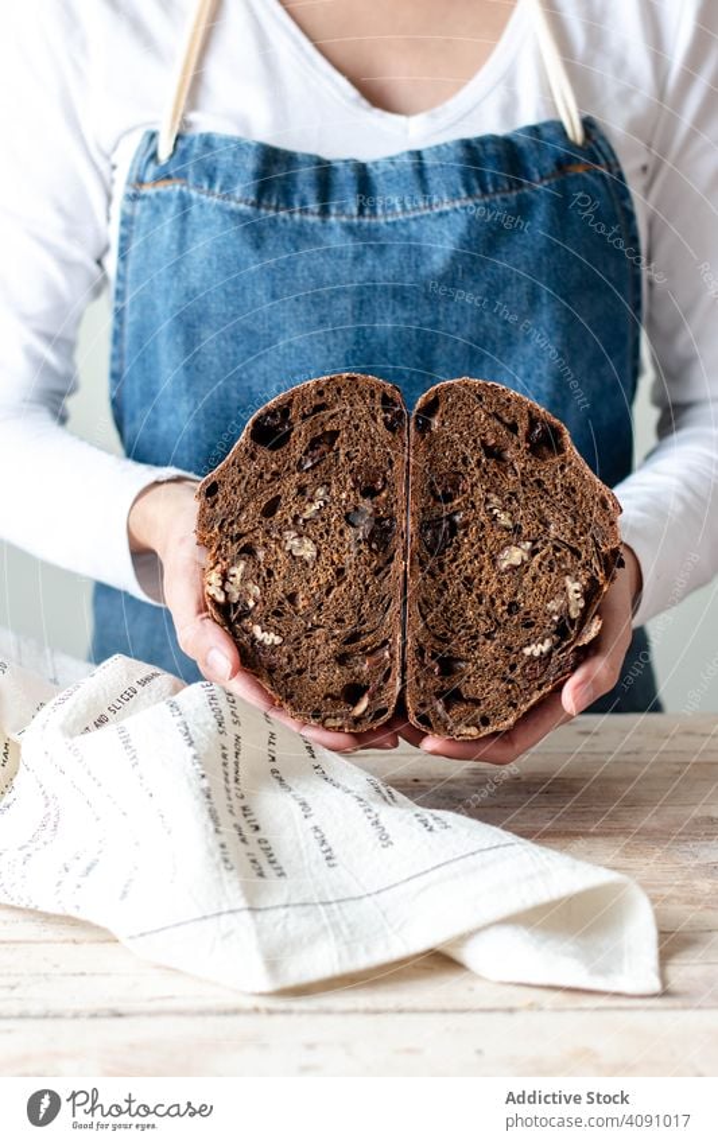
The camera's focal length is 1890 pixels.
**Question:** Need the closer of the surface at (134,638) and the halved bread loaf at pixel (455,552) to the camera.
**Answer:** halved bread loaf at pixel (455,552)

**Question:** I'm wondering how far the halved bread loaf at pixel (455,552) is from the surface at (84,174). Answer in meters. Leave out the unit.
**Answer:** 0.409

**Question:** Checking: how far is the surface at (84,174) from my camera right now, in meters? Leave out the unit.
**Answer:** 1.191

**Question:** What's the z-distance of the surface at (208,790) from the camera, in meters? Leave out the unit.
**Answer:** 0.894

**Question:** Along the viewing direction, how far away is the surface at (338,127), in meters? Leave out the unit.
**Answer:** 1.166

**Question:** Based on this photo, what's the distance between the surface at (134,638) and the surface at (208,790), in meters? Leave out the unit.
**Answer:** 0.331

